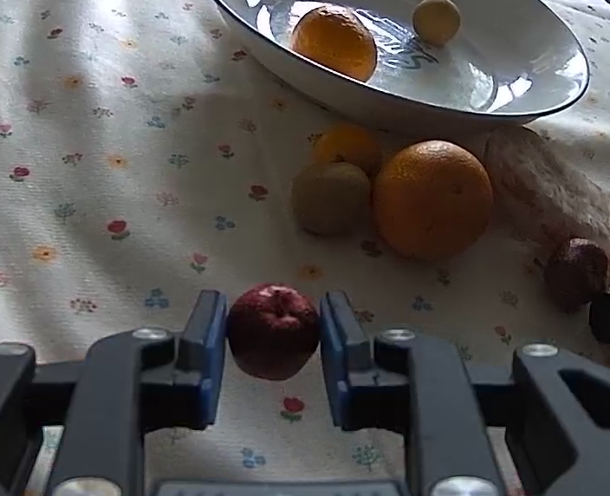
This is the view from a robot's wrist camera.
The estimated depth of pixel (323, 159) from the camera is 23.6cm.
The estimated depth of pixel (593, 251) from the camera is 22.6cm.
The estimated depth of the small dark red fruit near (274, 331) from the camera is 13.4cm.
The estimated depth of pixel (233, 122) from the camera is 26.2cm.
The estimated depth of pixel (539, 280) from the camera is 24.2cm.
